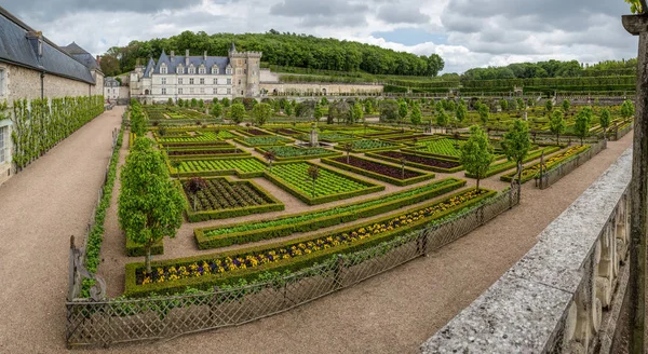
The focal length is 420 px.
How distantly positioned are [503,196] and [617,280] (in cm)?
926

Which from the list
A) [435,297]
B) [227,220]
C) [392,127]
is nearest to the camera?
[435,297]

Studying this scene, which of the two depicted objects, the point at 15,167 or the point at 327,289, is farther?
the point at 15,167

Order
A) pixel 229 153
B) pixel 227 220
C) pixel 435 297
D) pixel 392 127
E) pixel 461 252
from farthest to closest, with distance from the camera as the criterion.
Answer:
pixel 392 127, pixel 229 153, pixel 227 220, pixel 461 252, pixel 435 297

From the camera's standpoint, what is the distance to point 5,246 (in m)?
12.8

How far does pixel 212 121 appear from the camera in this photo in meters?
53.8

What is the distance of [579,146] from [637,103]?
3350 cm

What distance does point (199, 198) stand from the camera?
1881cm

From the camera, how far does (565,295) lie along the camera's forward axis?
448 centimetres

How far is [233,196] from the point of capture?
19125 mm

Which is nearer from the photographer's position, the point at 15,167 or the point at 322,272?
the point at 322,272

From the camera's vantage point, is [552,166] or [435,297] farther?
[552,166]

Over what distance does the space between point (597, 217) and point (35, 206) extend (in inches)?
737

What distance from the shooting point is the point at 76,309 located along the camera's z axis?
827 centimetres

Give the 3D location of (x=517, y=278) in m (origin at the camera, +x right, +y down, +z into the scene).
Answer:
(2.27, 1.20, 4.94)

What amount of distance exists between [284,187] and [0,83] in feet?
47.8

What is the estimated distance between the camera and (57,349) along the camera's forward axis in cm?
814

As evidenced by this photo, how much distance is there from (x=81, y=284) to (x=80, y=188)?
484 inches

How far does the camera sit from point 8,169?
20.7 m

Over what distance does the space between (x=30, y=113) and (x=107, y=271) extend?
712 inches

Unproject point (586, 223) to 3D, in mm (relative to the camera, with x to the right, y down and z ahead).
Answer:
(4099, 732, 6566)

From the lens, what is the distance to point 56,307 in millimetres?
9625

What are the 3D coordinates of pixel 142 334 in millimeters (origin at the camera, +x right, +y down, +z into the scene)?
(-3654, 3156, 8461)
